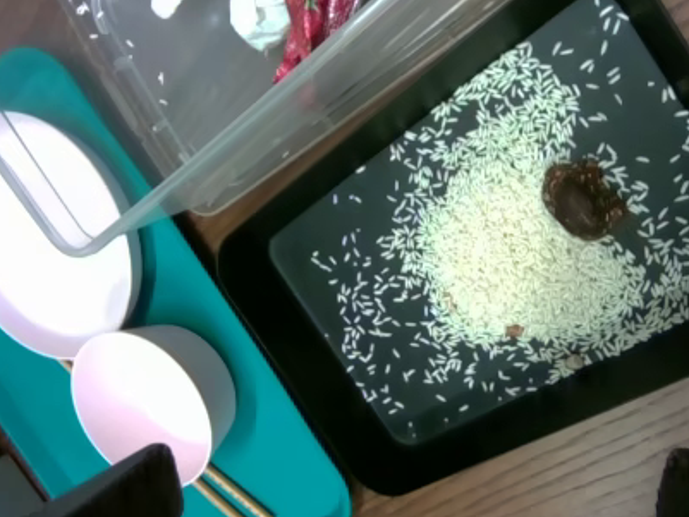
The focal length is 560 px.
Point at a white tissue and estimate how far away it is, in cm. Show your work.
Position in the image: (258, 16)
Opposite edges: (231, 8), (286, 8)
Apparent size = 286 − 231 = 55 px
Physical size ≈ 2.9 cm
Distance = focal length × physical size ÷ apparent size = 560 × 2.9 ÷ 55 = 29.5 cm
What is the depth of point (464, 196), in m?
0.307
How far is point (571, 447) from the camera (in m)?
0.332
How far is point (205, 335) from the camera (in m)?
0.403
